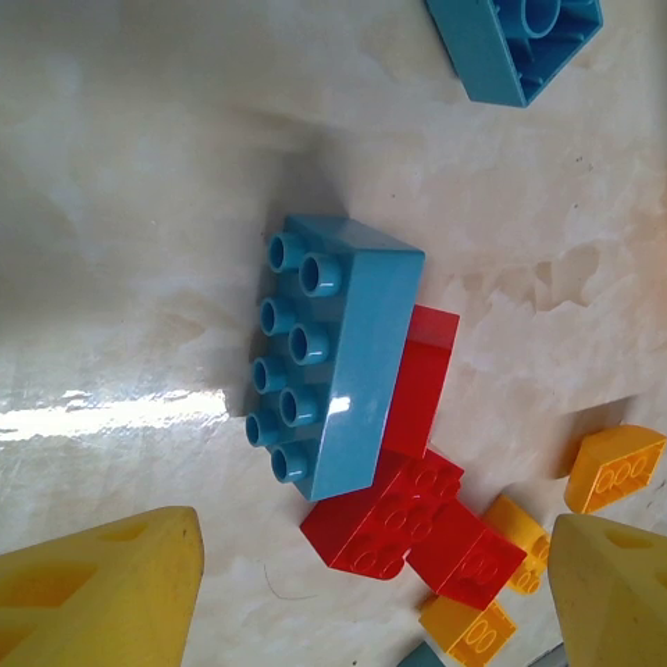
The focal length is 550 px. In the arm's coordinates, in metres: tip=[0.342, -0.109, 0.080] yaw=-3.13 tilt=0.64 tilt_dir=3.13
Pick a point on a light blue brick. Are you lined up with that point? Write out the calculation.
Light blue brick: at (334, 355)
Spot straight below the gripper: (224, 377)
Error right in the picture ≈ 0.014 m
Error up in the picture ≈ 0.016 m
Picture right, in the arm's axes = (cos(yaw), sin(yaw)) = (cos(-3.13), sin(-3.13)) = (-1.000, -0.012)
Picture up, in the arm's axes = (-sin(yaw), cos(yaw)) = (0.012, -1.000)
Move = error right × picture right + error up × picture up = 0.014 × (-1.000, -0.012) + 0.016 × (0.012, -1.000) = (-0.014, -0.016) m
New position = tip + move = (0.342, -0.109) + (-0.014, -0.016) = (0.328, -0.125) m
Length of the move = √((-0.014)² + (-0.016)²) = 0.021 m
Lined up (within 0.02 m)? 0.021 ≥ 0.02, so no
